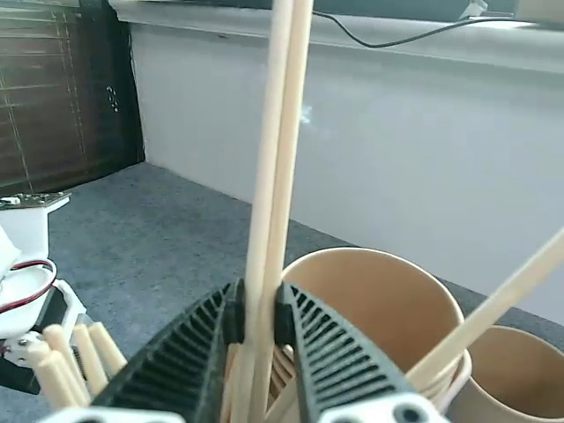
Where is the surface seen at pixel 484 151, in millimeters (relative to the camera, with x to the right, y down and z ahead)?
(200, -63, 416)

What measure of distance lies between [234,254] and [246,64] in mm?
263

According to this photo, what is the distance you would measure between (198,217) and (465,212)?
13.30 inches

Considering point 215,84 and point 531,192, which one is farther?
point 215,84

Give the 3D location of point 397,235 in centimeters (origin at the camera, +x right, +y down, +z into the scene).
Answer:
(13.4, 3.0, 50.9)

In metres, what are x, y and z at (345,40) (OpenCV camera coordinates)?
(0.060, -0.191, 0.445)

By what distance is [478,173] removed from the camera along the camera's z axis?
0.427 metres

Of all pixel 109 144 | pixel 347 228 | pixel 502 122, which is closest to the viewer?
pixel 502 122

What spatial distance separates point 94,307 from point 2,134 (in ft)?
1.262

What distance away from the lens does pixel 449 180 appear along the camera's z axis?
446mm

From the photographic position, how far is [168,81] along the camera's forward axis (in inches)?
25.74

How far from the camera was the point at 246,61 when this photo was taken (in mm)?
546

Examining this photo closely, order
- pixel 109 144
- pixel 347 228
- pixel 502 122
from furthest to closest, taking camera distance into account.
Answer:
pixel 109 144 > pixel 347 228 > pixel 502 122

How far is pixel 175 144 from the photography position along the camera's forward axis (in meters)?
0.701

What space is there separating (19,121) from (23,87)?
0.051 meters

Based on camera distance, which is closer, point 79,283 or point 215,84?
point 79,283

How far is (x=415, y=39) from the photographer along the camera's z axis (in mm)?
396

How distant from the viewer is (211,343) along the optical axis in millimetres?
95

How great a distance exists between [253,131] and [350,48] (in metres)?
0.191

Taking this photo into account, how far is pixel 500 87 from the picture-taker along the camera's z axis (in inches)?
15.14

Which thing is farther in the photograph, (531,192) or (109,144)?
(109,144)

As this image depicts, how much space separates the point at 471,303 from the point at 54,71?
0.684 m

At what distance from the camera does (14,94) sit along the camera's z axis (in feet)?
1.944
